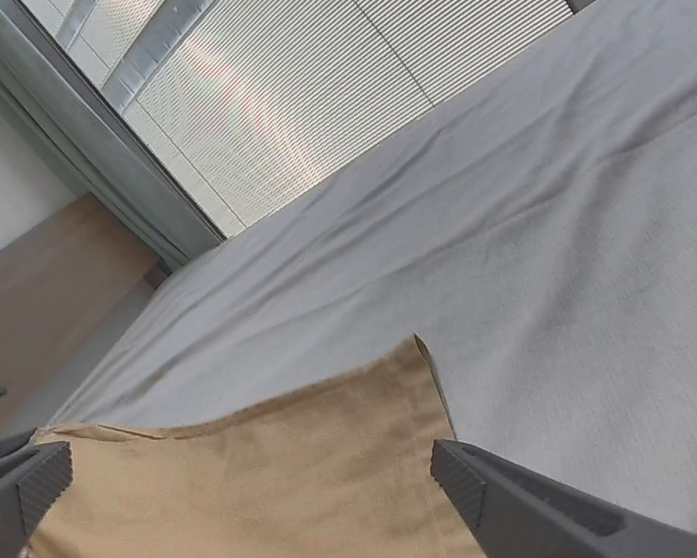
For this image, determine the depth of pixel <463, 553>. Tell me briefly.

Its depth is about 16.6 centimetres.

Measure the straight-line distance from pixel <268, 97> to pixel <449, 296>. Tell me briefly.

I'd say 102.4 centimetres.

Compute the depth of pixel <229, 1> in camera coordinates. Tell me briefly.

That's 95.6 centimetres.

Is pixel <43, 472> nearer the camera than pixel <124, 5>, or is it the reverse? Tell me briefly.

That's pixel <43, 472>.

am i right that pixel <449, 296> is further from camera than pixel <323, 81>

No

